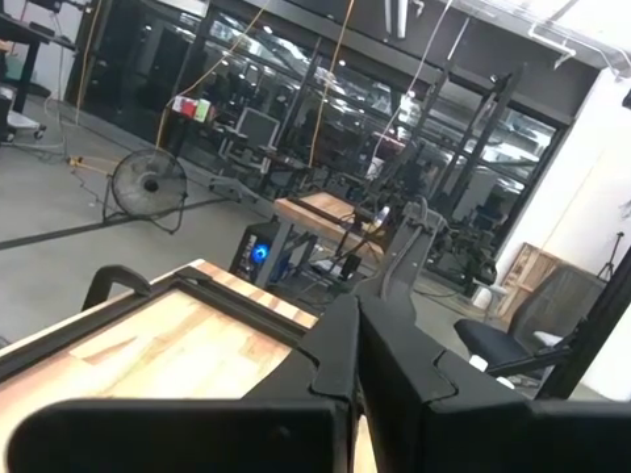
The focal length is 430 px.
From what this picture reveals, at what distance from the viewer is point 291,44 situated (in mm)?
4488

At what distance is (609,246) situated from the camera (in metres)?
3.877

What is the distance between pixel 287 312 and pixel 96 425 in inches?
36.38

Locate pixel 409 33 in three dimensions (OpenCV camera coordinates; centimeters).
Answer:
(96.5, -208.3, 434.8)

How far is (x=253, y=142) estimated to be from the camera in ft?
14.079

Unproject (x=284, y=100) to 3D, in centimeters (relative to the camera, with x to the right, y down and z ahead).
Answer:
(-32.9, -145.7, 458.6)

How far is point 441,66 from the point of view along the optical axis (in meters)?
4.368

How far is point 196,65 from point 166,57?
0.338 metres

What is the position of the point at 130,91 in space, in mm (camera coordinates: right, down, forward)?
(-2022, -1590, 4698)

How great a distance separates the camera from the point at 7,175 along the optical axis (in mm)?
3087

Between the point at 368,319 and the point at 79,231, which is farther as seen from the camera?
the point at 79,231

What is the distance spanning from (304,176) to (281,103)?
918 mm

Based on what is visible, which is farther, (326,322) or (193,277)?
(193,277)

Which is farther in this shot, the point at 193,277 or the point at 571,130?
the point at 571,130

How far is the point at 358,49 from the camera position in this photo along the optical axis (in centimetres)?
441.5

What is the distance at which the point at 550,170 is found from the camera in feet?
13.950

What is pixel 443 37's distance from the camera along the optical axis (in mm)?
4319

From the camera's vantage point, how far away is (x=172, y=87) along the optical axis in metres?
4.652

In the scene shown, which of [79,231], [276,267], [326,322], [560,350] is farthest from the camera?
[79,231]

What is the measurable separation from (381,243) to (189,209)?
2.560 metres

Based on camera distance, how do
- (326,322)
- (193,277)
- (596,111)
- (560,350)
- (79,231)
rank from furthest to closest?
(596,111)
(79,231)
(193,277)
(560,350)
(326,322)

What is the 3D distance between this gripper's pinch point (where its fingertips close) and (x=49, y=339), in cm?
58.9

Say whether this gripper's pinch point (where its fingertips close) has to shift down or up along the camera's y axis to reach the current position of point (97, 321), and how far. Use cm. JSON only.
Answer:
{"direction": "down", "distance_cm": 10.6}

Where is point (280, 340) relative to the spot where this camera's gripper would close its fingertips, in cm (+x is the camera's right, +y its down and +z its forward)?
(-8.0, 18.3, 71.8)

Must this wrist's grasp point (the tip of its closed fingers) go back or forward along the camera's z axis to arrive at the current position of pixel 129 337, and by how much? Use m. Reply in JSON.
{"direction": "forward", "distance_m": 0.537}

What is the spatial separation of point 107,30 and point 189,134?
4.739 ft

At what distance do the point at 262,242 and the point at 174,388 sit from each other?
81.76 inches
